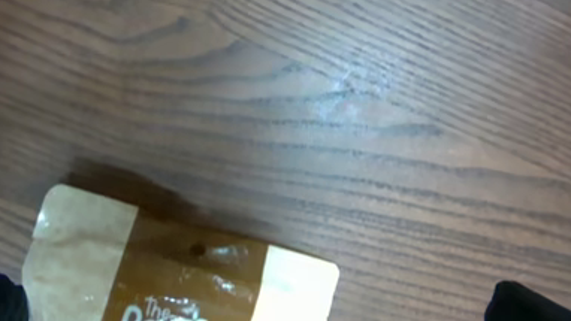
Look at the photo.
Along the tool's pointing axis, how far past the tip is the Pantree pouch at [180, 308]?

approx. 10 centimetres

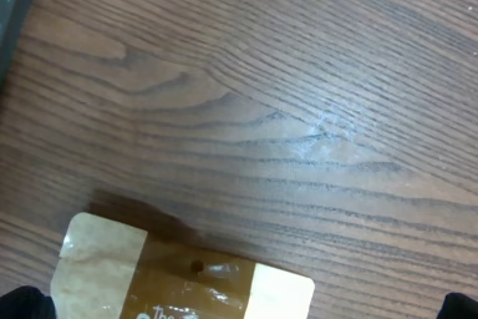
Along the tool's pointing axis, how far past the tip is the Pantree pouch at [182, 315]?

approx. 10 centimetres

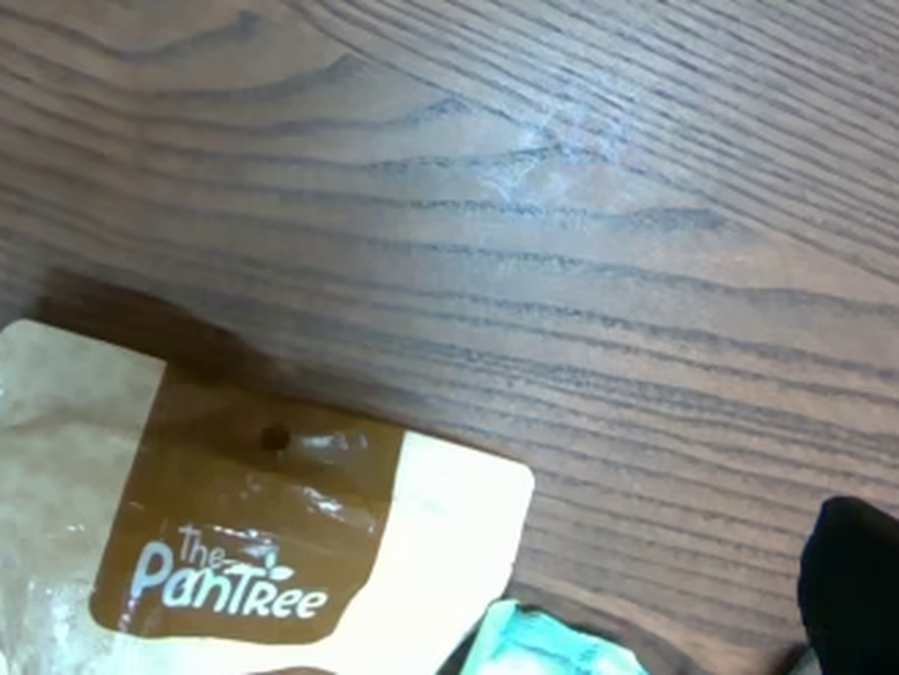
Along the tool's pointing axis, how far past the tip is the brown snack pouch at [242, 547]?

approx. 10 centimetres

